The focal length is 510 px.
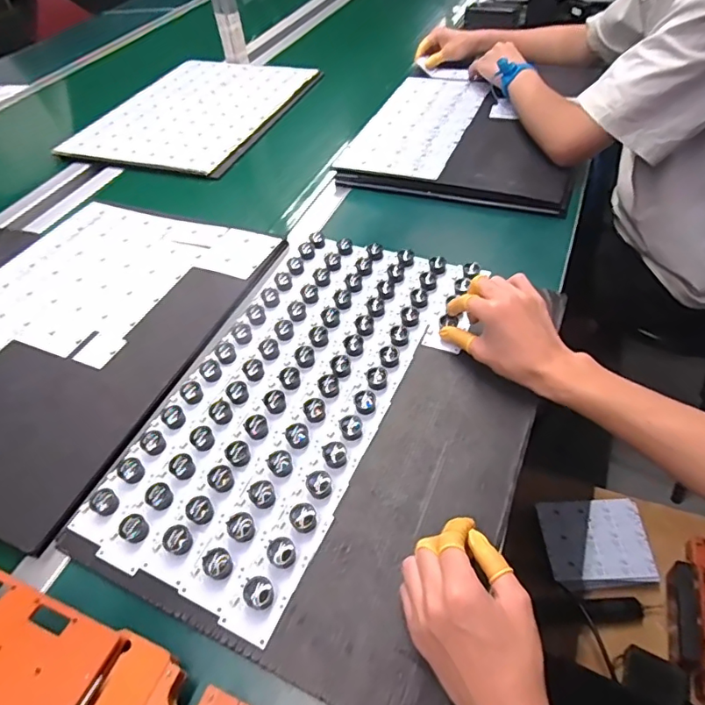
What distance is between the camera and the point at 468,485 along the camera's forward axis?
0.47 metres

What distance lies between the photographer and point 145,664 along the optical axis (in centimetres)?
35.7

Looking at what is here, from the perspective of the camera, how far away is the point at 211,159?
2.969ft

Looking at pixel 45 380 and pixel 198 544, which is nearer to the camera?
pixel 198 544

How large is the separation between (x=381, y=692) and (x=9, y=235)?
2.736ft

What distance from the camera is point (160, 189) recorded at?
121.3cm

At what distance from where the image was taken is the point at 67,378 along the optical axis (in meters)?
0.58

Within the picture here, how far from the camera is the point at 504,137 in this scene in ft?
2.76

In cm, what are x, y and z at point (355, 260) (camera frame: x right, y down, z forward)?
(0.4, -12.5, 69.1)

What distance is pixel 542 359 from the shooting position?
49.2cm

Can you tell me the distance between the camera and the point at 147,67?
83.69 inches

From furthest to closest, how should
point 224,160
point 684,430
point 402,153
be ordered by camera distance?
point 224,160, point 402,153, point 684,430

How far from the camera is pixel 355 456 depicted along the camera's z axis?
489 millimetres

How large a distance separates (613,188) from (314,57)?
1704 mm

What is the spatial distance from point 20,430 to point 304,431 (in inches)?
11.97

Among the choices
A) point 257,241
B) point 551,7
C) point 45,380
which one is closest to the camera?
point 45,380

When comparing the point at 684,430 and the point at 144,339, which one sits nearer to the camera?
the point at 684,430

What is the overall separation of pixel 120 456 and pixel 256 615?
0.21m

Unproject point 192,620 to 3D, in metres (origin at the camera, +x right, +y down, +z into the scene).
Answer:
(-0.127, 0.213, 0.404)

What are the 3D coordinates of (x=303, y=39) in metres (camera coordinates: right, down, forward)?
(-0.207, -1.327, 2.159)

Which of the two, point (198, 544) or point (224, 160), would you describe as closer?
point (198, 544)

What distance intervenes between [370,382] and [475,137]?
0.53 m

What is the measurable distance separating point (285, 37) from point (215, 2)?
115.4 cm
